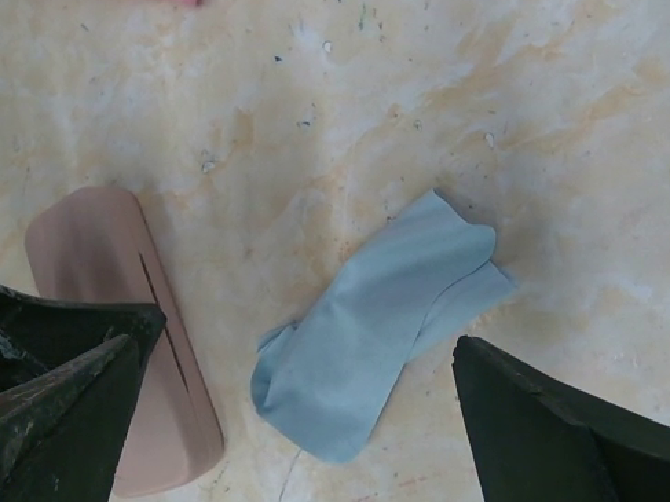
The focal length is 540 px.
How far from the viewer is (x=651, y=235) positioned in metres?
0.196

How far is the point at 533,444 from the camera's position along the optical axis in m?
0.100

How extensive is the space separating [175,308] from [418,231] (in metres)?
0.140

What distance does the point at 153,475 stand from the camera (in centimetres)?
26.6

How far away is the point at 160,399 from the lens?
260 mm

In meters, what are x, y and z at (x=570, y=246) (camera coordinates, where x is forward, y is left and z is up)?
(0.207, -0.089, 0.001)

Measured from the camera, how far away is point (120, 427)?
13.0cm

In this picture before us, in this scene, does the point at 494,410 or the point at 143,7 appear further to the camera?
the point at 143,7

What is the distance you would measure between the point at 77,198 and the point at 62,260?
0.116ft

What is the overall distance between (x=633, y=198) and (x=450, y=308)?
7.6cm

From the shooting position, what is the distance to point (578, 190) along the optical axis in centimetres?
20.5

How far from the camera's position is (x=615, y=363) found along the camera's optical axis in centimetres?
20.3

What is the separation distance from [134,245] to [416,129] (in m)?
0.152

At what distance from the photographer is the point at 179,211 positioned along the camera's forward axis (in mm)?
285

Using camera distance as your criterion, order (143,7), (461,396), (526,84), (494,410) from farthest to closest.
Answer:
(143,7)
(526,84)
(461,396)
(494,410)

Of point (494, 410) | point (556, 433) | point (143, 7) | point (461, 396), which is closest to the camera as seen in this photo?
point (556, 433)

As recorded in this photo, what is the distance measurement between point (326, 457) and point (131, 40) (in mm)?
240

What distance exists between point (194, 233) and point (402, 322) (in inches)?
4.86

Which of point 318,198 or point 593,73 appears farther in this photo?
point 318,198

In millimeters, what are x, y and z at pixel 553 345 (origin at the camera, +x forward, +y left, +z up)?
(211, -85, -37)

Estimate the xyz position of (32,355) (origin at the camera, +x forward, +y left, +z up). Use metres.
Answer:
(0.184, 0.107, -0.037)

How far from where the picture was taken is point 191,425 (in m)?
0.262

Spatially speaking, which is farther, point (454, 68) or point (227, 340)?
point (227, 340)
